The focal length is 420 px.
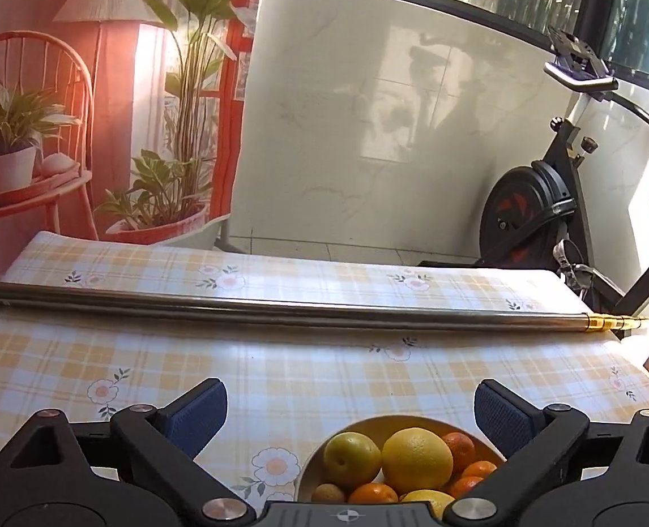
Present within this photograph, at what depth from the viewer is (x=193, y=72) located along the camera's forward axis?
99.9 cm

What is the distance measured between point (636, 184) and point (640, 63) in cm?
56.4

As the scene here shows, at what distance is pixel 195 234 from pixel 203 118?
1.164ft

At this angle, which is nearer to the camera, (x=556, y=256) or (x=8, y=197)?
(x=8, y=197)

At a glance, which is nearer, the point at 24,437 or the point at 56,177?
the point at 24,437

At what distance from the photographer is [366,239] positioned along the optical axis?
1.740 metres

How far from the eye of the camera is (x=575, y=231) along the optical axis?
1.131 meters

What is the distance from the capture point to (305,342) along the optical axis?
467 mm

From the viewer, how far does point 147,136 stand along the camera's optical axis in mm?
978

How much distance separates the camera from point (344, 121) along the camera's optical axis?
1.472 metres

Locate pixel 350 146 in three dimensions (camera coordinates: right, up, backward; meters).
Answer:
(0.094, 0.433, -1.525)

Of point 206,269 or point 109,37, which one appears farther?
point 109,37

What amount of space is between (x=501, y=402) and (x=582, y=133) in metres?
1.413

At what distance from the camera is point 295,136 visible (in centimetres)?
146.8

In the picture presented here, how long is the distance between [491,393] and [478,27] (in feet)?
5.255

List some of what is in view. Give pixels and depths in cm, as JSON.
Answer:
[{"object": "exercise bike", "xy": [543, 207], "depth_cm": 125.6}, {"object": "long metal pole", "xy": [266, 309], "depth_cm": 47.0}, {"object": "large yellow citrus", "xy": [416, 458], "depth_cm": 29.3}, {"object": "small brown fruit", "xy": [329, 493], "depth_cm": 28.1}, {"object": "table", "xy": [299, 383], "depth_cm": 41.4}, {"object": "yellow-green apple-like fruit", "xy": [350, 458], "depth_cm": 29.4}]

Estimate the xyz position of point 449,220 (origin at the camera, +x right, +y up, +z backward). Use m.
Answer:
(0.527, 0.186, -1.743)

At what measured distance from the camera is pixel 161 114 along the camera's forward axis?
3.226 ft
